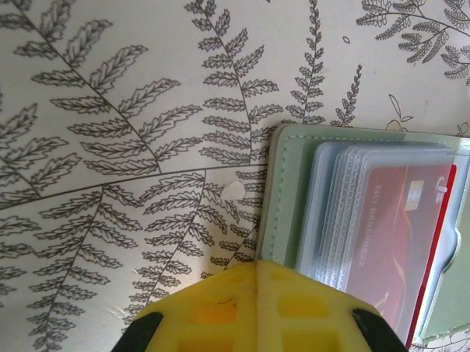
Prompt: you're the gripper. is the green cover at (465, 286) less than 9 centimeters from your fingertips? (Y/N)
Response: N

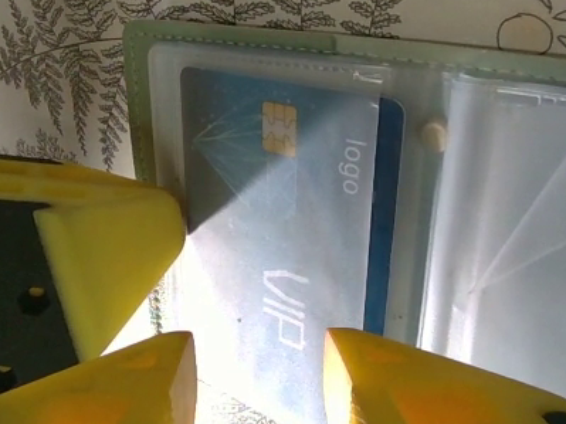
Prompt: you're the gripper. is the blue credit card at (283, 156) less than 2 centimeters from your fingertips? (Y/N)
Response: N

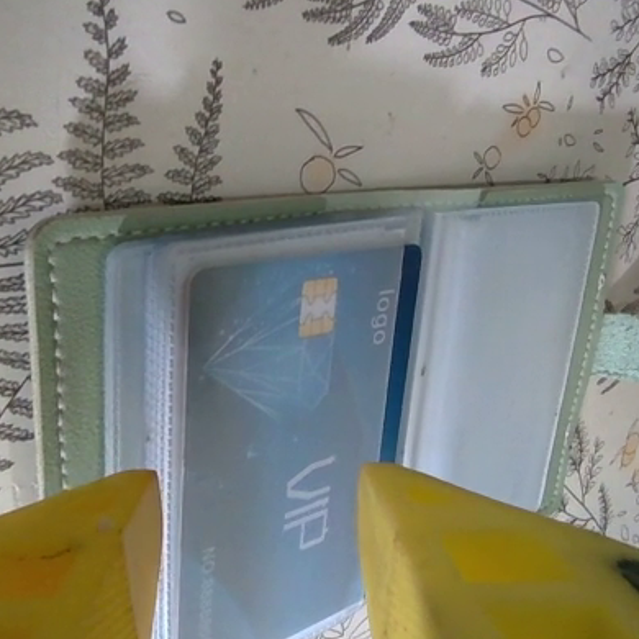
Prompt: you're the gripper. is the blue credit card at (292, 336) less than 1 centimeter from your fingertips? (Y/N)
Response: N

